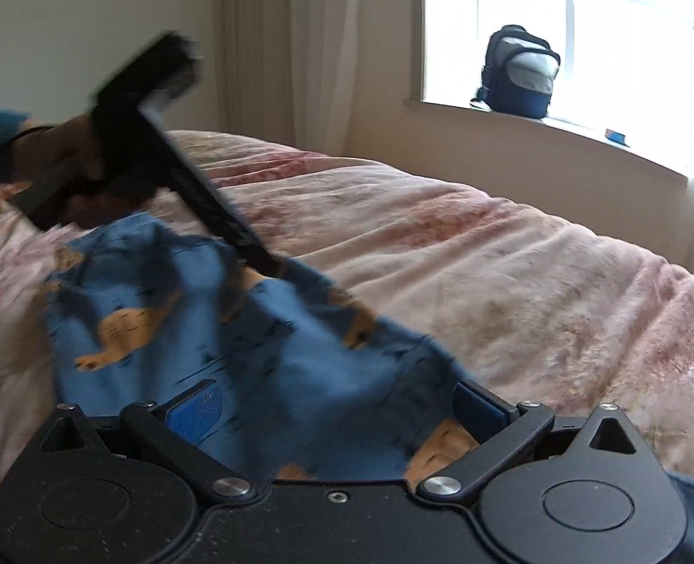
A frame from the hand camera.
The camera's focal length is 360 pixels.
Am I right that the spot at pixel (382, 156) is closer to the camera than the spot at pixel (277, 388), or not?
nope

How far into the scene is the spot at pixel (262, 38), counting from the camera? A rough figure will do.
1.5 meters

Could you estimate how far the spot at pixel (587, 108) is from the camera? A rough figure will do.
1.3 meters

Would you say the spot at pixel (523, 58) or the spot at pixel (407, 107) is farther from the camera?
the spot at pixel (407, 107)

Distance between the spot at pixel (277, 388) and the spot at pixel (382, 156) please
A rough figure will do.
1.6 meters

